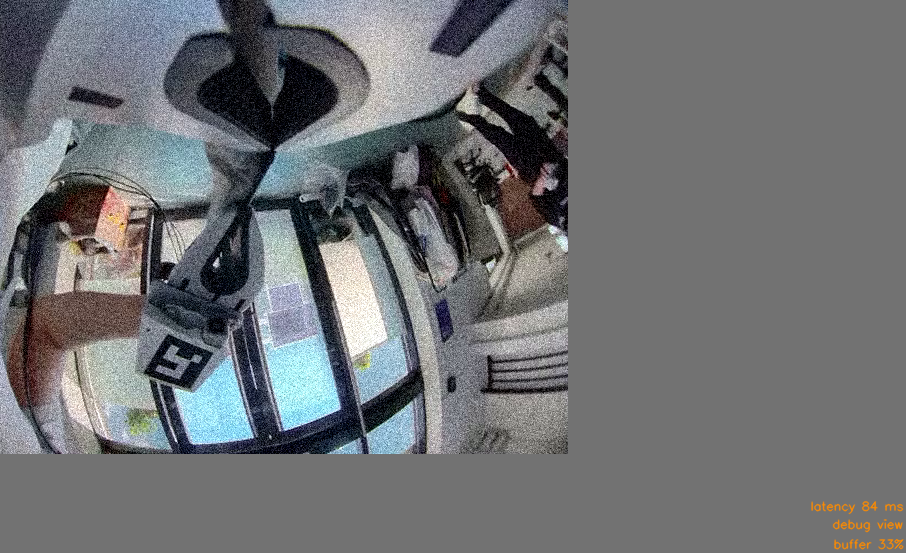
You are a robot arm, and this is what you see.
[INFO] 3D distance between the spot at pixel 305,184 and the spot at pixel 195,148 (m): 1.18
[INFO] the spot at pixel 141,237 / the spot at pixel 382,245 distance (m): 2.82
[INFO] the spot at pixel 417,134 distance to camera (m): 1.45
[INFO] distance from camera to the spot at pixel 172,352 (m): 0.11
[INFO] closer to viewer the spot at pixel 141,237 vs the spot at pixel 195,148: spot at pixel 195,148
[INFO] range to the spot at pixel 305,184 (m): 1.87
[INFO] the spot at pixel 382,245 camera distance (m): 1.97
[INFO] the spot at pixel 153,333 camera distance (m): 0.10
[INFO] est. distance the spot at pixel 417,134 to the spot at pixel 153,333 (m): 2.36
